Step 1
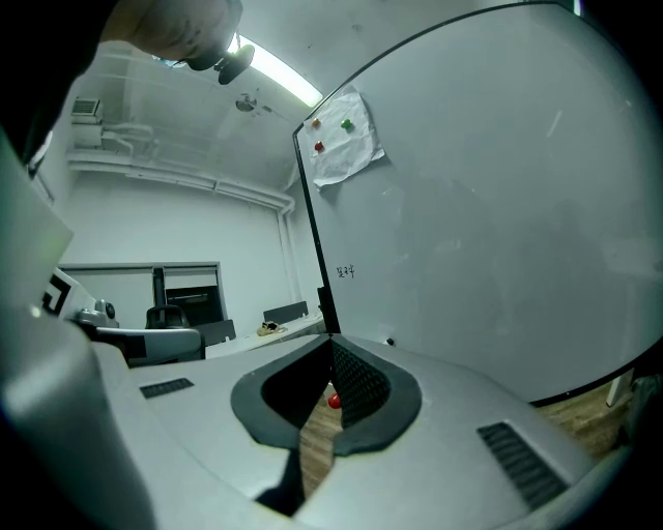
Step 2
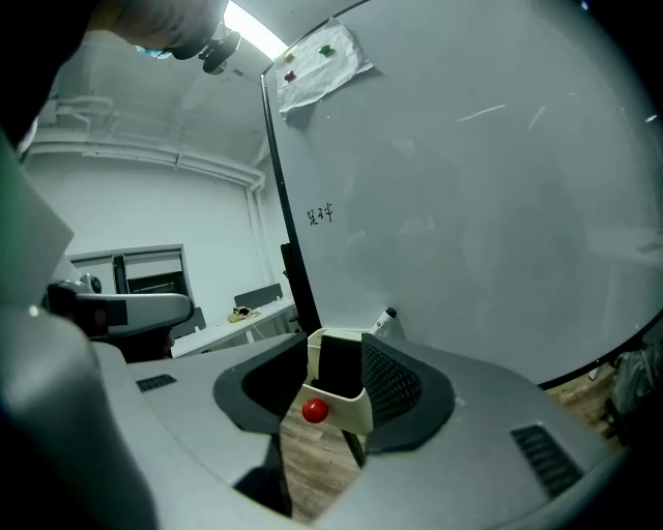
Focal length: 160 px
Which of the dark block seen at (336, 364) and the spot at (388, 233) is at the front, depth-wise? The dark block seen at (336, 364)
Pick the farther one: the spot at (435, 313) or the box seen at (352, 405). The spot at (435, 313)
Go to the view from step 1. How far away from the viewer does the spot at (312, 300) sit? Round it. 2.6 m
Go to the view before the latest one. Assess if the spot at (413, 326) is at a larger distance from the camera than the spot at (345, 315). No
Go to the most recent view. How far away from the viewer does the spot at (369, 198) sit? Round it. 0.2 m
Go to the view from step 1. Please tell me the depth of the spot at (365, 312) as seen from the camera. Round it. 0.3 m
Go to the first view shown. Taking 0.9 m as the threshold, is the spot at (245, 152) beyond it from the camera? Yes
